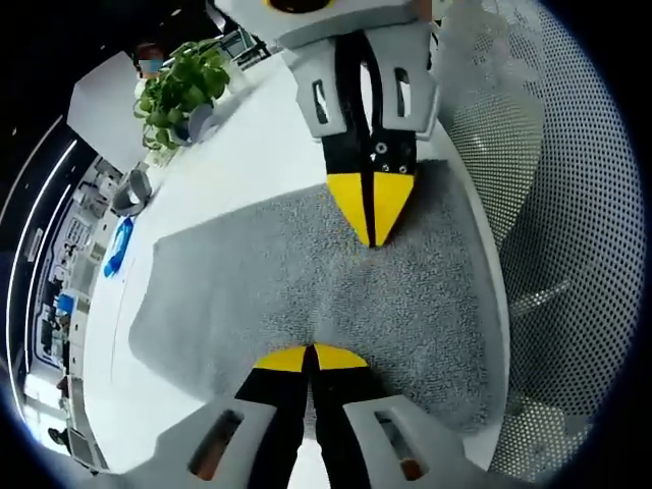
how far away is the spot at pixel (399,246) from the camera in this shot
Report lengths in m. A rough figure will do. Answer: about 0.13 m
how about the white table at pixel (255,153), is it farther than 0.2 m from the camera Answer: yes
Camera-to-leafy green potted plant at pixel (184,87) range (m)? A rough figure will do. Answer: about 0.38 m
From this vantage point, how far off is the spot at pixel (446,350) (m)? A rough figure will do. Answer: about 0.09 m
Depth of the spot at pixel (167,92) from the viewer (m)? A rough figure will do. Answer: about 0.36 m
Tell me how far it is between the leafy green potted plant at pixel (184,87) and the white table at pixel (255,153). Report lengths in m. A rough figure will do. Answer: about 0.43 m
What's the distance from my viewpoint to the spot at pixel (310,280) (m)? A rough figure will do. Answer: about 0.14 m
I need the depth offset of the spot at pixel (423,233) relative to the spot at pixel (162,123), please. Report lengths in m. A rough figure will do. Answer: about -0.30 m
